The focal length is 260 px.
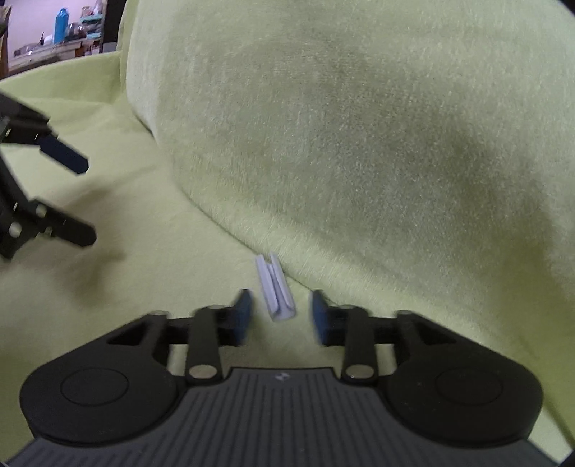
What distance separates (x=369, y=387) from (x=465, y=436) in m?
0.027

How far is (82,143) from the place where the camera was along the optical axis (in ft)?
1.018

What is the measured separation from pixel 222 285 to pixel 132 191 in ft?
0.481

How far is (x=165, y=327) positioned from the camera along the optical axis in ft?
0.266

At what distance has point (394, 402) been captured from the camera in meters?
0.046

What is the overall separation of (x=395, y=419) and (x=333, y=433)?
1.3 centimetres

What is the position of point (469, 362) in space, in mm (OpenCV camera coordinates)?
(48, 33, 53)

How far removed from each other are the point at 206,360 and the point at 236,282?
0.387 ft

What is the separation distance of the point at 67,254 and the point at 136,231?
62 mm

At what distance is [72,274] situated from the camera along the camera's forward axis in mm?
151

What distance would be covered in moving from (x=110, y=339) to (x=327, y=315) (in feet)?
0.248

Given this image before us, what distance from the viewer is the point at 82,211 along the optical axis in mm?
203

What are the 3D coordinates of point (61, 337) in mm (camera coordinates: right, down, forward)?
(-132, 62, 115)

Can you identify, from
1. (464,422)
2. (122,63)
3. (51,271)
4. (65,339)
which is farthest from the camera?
(122,63)

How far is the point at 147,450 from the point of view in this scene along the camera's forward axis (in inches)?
1.26

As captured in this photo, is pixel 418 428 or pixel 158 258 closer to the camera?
pixel 418 428

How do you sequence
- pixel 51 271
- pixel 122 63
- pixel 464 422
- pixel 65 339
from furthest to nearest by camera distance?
1. pixel 122 63
2. pixel 51 271
3. pixel 65 339
4. pixel 464 422

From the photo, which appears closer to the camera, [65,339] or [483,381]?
[483,381]

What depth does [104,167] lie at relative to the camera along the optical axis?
0.265 metres

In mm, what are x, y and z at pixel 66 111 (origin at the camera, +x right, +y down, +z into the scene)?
(-410, -232, 357)

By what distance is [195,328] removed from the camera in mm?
79

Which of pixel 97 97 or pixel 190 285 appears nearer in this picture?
pixel 190 285

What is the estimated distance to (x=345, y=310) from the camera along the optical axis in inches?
3.80
